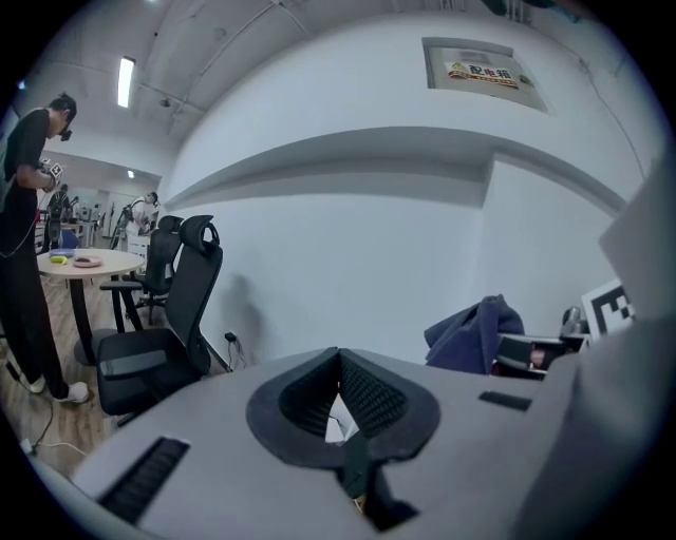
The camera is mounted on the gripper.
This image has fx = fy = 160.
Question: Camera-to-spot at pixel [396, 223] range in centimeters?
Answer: 51 centimetres.

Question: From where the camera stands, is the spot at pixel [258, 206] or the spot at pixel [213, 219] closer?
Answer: The spot at pixel [258, 206].

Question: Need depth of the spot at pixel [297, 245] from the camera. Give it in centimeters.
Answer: 69 centimetres.

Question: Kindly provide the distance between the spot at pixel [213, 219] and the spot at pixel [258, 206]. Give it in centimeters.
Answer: 63 centimetres.

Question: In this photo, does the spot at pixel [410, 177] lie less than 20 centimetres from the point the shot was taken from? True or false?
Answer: False.

